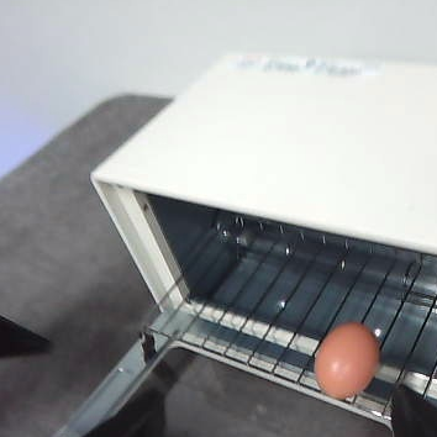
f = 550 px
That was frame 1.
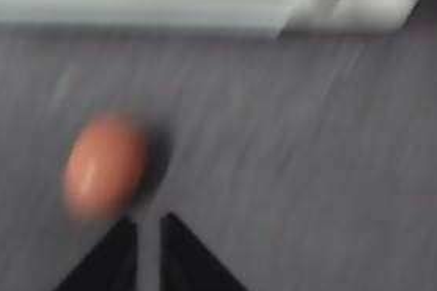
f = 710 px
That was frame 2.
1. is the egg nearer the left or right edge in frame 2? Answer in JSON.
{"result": "left"}
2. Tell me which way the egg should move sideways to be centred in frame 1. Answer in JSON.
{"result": "left"}
